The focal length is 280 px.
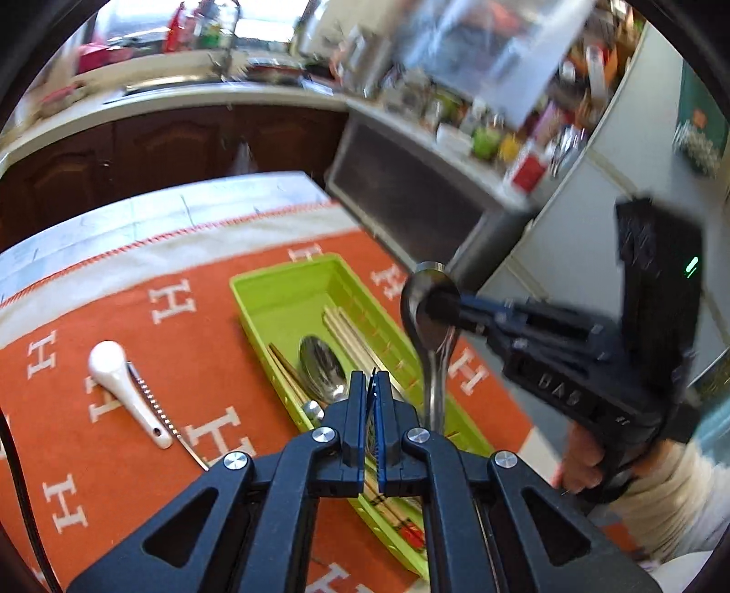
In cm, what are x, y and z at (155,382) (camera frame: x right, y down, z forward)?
(-17.6, 6.2, 18.4)

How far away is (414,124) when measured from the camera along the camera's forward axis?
30.40 inches

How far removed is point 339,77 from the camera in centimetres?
84.9

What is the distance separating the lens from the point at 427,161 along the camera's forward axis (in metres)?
0.637

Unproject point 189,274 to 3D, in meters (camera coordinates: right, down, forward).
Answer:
(-0.190, -0.038, 0.263)

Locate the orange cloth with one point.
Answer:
(137, 456)

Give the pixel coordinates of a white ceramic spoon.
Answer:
[119,383]

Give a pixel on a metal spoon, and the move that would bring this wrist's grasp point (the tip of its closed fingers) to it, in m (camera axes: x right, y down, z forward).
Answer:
(322,365), offset (-0.034, 0.011, 0.096)

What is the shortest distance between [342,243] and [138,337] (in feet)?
0.939

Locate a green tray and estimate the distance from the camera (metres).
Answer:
(274, 292), 0.264 metres

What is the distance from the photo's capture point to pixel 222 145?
0.633 metres

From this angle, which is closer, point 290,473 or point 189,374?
point 290,473

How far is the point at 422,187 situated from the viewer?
69.1cm

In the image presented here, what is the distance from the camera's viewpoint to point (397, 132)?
0.664m

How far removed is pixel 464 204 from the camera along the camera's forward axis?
0.622 m

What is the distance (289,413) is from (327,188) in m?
0.909

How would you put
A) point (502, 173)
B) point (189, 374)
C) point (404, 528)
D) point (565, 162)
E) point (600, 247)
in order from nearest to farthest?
point (404, 528), point (189, 374), point (600, 247), point (565, 162), point (502, 173)

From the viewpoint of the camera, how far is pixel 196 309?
24.2cm

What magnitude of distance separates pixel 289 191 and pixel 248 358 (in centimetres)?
32.4

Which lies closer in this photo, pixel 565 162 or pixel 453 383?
pixel 453 383

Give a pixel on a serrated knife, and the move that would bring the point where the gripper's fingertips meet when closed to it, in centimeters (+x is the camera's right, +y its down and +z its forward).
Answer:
(158,406), offset (-16.5, 4.3, 4.1)

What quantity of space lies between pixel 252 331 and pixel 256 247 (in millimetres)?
159
